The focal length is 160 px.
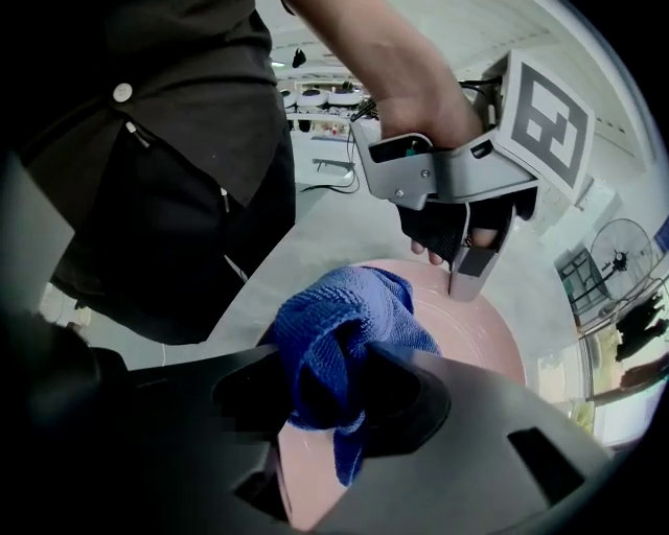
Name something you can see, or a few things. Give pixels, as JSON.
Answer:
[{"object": "plate", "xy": [477, 341]}, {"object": "cloth", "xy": [335, 341]}]

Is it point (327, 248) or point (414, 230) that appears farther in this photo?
point (327, 248)

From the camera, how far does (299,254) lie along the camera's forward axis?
0.192m

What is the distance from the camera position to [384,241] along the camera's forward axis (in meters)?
0.211

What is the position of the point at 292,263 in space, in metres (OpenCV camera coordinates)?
(-0.050, 0.000, 0.184)

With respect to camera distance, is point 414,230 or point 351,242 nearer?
point 414,230

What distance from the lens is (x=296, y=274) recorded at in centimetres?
17.6

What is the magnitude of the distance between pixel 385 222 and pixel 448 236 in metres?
0.122

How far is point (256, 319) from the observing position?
145mm

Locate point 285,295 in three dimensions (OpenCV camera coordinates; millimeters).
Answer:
(-51, 34, 161)

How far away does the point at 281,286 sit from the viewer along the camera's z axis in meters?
0.166

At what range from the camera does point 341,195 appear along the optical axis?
268mm

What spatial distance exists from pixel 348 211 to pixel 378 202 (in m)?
0.066

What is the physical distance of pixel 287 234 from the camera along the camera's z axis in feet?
0.687

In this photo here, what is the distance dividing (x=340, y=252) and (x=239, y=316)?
13.5 centimetres

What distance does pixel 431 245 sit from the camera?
138 millimetres

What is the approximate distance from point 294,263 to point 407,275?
0.128m
